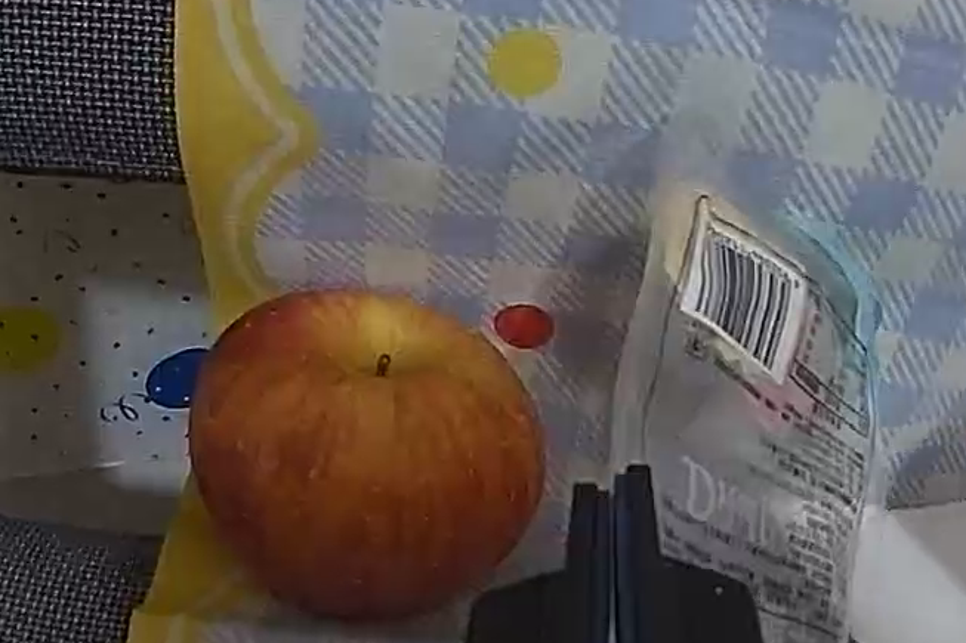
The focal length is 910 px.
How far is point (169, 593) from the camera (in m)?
0.189
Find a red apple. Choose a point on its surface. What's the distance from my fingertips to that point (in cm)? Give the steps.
Where the fingertips would meet: at (603, 527), depth ~ 13.1 cm
Red apple: at (364, 442), depth ~ 17.5 cm
Forward = object depth - fingertip depth = 17.5 - 13.1 = 4.4 cm
Right of the fingertips ~ -4.7 cm
Down from the fingertips ~ -0.5 cm
Total distance = sqrt(forward**2 + right**2 + down**2) = sqrt(4.4**2 + (-4.7)**2 + (-0.5)**2) = 6.5 cm
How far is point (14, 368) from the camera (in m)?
0.359
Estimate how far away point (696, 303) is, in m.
0.163
